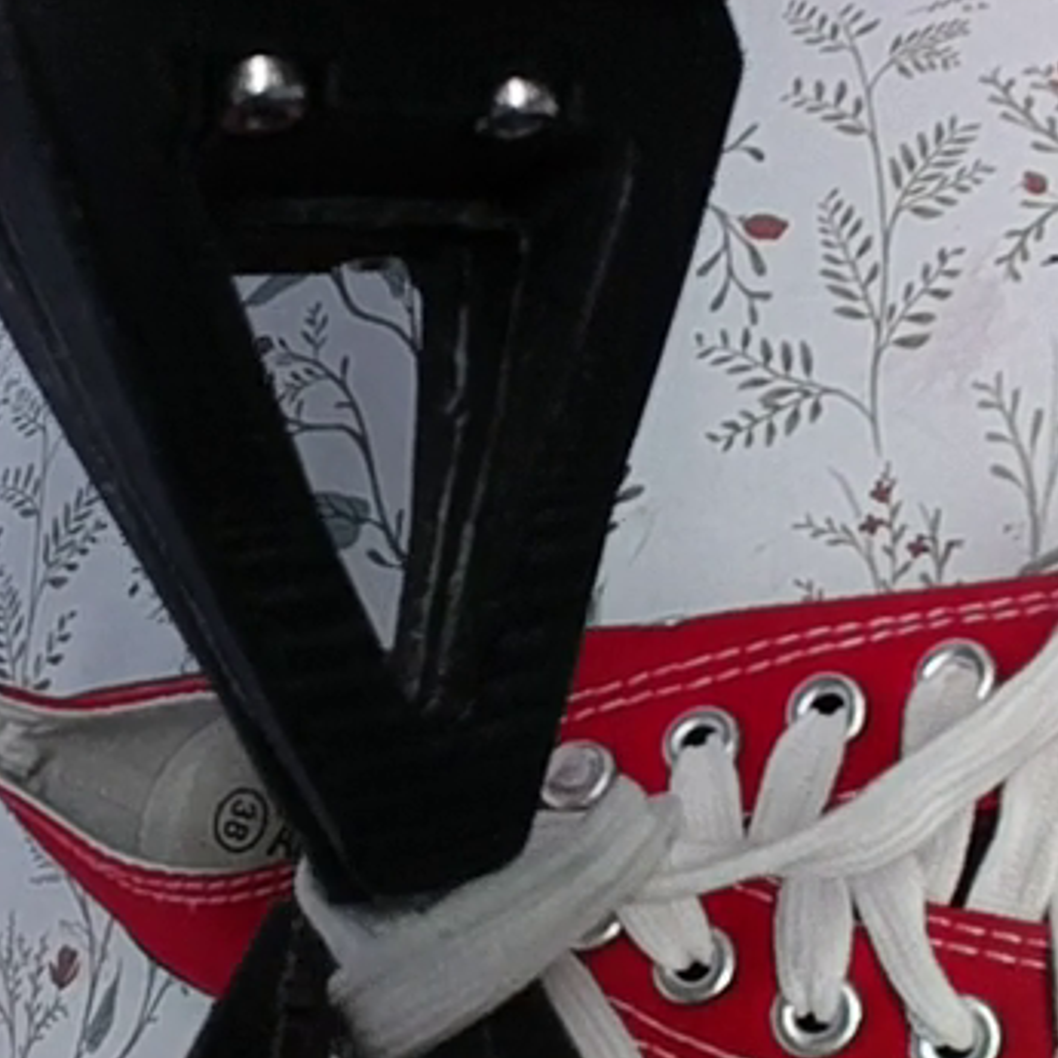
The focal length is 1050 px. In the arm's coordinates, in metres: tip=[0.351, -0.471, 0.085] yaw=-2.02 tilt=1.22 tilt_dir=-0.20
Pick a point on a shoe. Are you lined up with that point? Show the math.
Shoe: at (1007, 915)
Spot straight below the gripper: (674, 999)
Gap right in the image ≈ 0.054 m
Gap up in the image ≈ -0.005 m (measured in the arm's xy plane; from this camera angle, the point appears above the landing spot)
Image right, in the arm's axes = (cos(yaw), sin(yaw)) = (cos(-2.02), sin(-2.02)) = (-0.434, -0.901)
Image up, in the arm's axes = (-sin(yaw), cos(yaw)) = (0.901, -0.434)
Move = gap right × image right + gap up × image up = 0.054 × (-0.434, -0.901) + (-0.005) × (0.901, -0.434) = (-0.028, -0.046) m
Target = tip + move = (0.351, -0.471) + (-0.028, -0.046) = (0.323, -0.517) m
Distance to move = √((-0.028)² + (-0.046)²) = 0.054 m
Lined up (within 0.02 m)? 0.054 ≥ 0.02, so no
